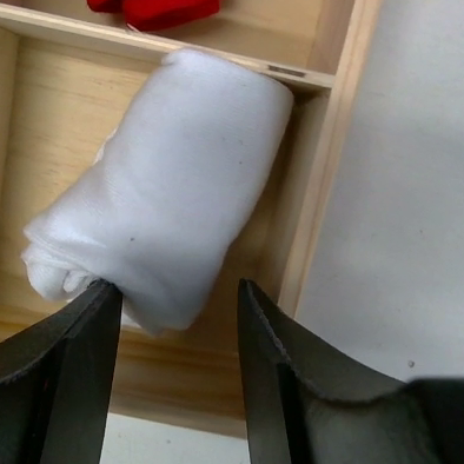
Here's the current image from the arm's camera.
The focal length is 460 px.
### Give me the direct distance from the white sock @ [151, 218] to the wooden tray @ [37, 75]. Answer in centimeters.
8.0

### What's the depth to the wooden tray, in centimeters?
17.0

### Is the white sock @ [151, 218] small enough across to fit a 8cm opening? Write 1 for yes and 0 for no.
1

### Need the white sock @ [151, 218]'s length. Answer in centimeters.
7.0

